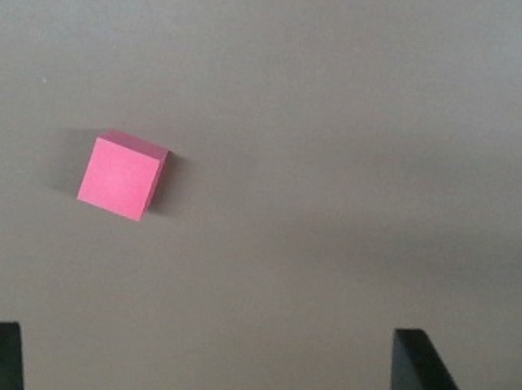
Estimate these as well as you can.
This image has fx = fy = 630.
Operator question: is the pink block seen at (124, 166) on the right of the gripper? No
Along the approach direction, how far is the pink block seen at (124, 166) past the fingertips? Still 39.0 centimeters.
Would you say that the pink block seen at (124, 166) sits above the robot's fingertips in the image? Yes.
